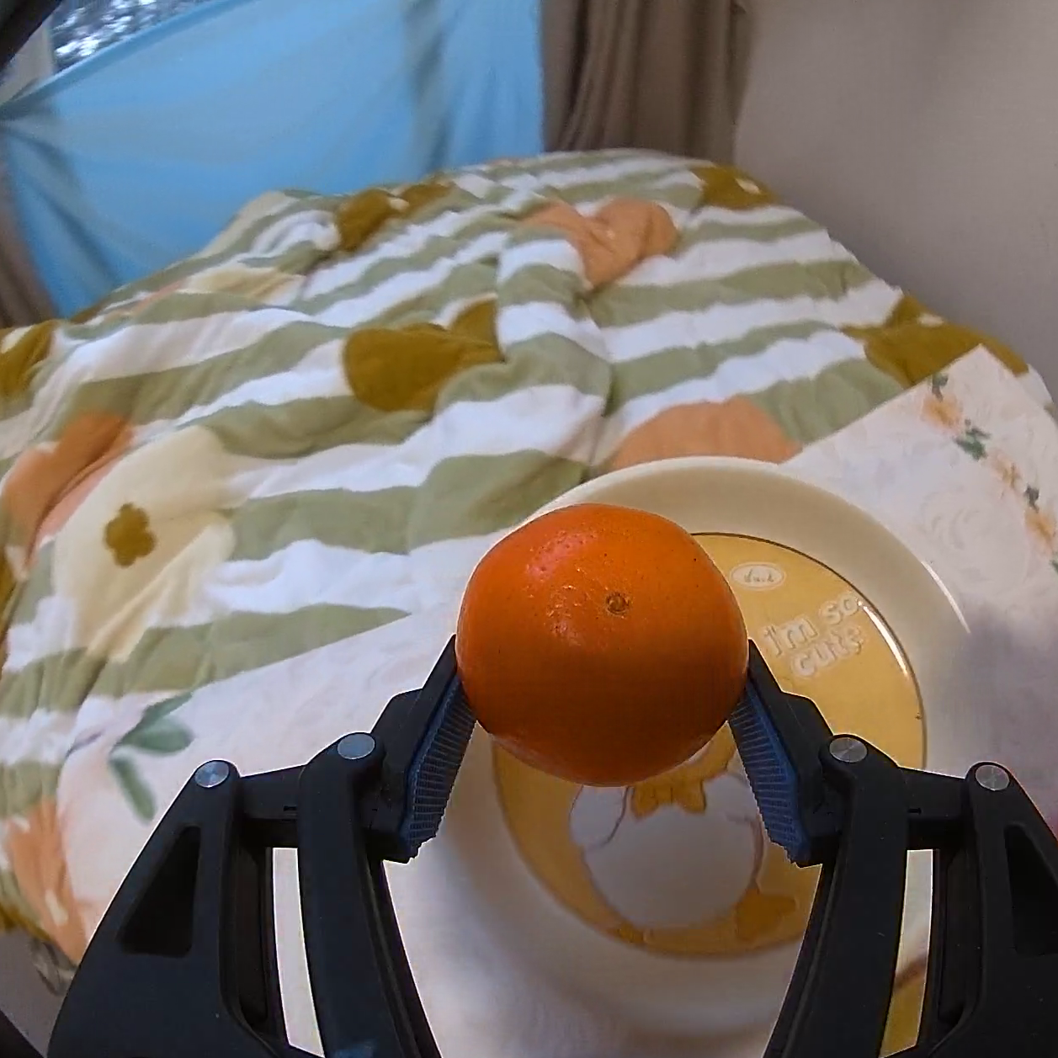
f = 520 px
the large orange near (600, 629) is the destination; in depth from the camera, the cream plate near (656, 902) goes closer
The cream plate near (656, 902) is the target; the vertical direction the large orange near (600, 629) needs to travel in the image is down.
